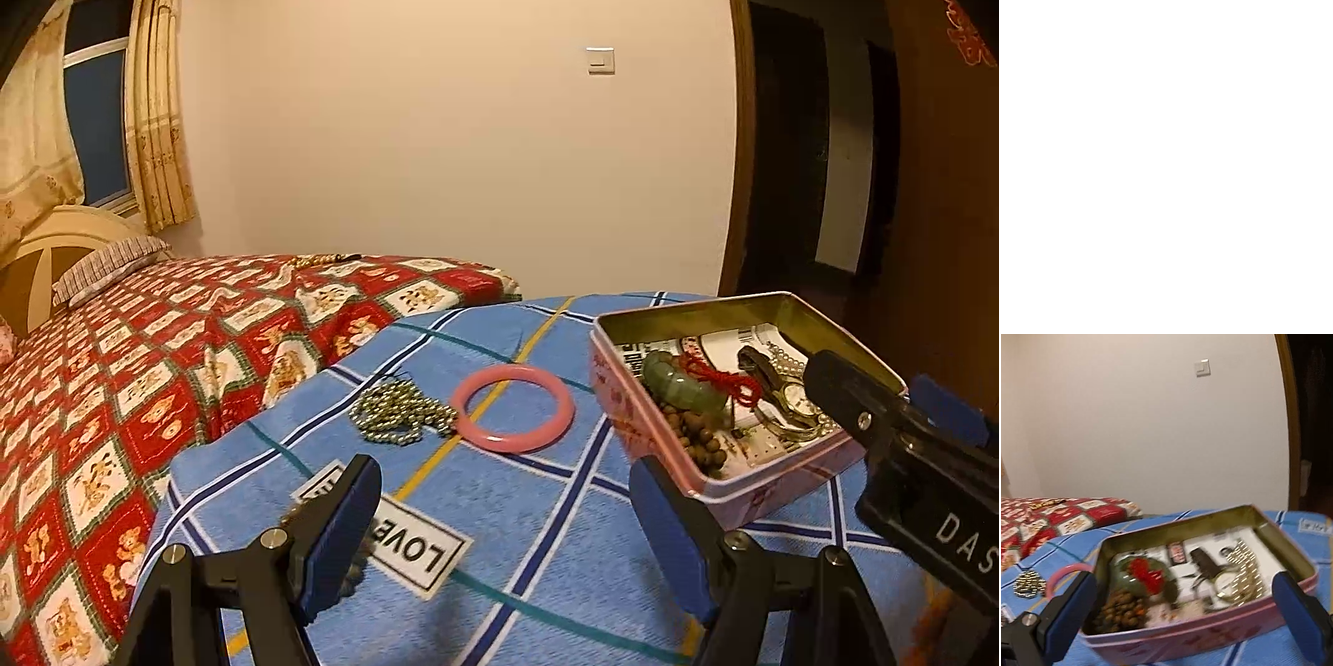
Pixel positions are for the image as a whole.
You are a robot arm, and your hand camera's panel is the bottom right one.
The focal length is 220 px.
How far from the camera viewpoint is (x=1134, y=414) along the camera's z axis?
1.37 metres

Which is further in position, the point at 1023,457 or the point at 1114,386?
the point at 1023,457

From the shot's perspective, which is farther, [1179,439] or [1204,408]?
[1179,439]

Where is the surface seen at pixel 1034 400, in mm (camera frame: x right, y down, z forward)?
(-1328, -1002, 1729)

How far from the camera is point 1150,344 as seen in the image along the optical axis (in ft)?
3.68

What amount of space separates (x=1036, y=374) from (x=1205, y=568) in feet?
7.62

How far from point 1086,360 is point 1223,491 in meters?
1.41

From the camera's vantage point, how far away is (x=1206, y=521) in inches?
10.88

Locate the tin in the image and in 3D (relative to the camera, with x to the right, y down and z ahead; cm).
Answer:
(1188, 639), at (1.5, 10.2, 13.6)

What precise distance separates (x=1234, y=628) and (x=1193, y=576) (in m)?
0.10

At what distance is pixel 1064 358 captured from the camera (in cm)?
140.6

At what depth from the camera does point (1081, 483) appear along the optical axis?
1851mm

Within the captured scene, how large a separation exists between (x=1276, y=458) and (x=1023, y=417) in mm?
2408

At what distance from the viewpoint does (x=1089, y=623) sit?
163 millimetres

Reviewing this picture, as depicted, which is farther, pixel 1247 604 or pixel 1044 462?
pixel 1044 462

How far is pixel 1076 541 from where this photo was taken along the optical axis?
346 millimetres

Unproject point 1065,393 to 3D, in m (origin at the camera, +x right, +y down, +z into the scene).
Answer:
(-0.856, -0.893, 1.539)

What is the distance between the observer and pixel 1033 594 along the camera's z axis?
245 mm
